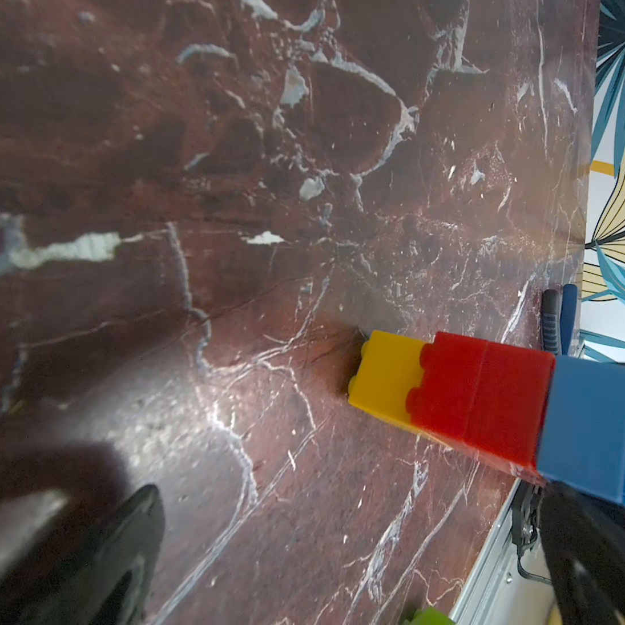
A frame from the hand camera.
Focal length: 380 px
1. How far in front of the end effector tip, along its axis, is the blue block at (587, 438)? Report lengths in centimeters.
roughly 1 cm
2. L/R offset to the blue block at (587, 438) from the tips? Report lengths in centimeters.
right by 6 cm
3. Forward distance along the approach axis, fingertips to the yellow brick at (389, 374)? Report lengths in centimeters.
roughly 6 cm
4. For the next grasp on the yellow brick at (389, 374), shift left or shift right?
right
